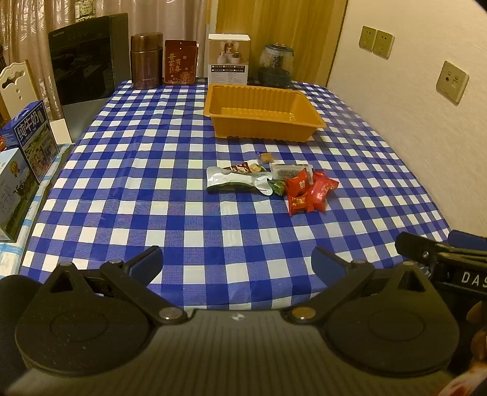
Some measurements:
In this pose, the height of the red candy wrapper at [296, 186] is 3.3 cm.
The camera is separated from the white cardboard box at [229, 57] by 63.9 cm.
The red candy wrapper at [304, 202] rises 1.9 cm from the tabletop.
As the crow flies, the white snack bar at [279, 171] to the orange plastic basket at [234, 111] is 29.2 cm.
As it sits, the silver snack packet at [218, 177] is 1.6 cm tall.
